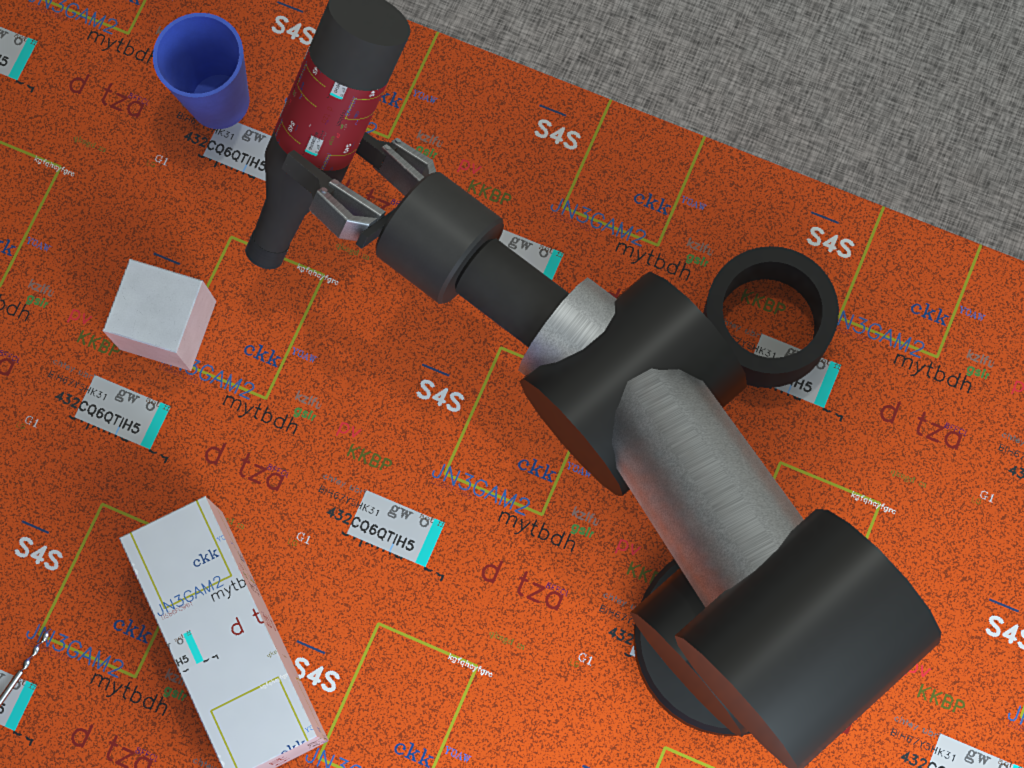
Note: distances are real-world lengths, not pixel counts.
Find the distance between point x=611, y=663 and point x=184, y=81. Tell me briefly.
Close to 0.57m.

Check whether the distance from the camera to point x=611, y=663 exceeds 3m.
no

I want to know how far the cube at pixel x=160, y=314 is from the camera. Tell me briefly.
Depth: 1.42m.

Judging from the image, how far is the cube at pixel x=160, y=314 from the bottle at pixel x=326, y=112? Tell me briefly.
Roughly 0.23m in a straight line.

I'd like the distance from the camera to the bottle at pixel x=326, y=112. Tell me briefly.
Depth: 1.30m.

Please report the distance between the lens and point x=699, y=710. Tell me briefly.
1.36m, roughly.

Report the point-to-point distance between point x=294, y=710 and point x=859, y=325. Tell me briefly.
Estimated: 0.53m.

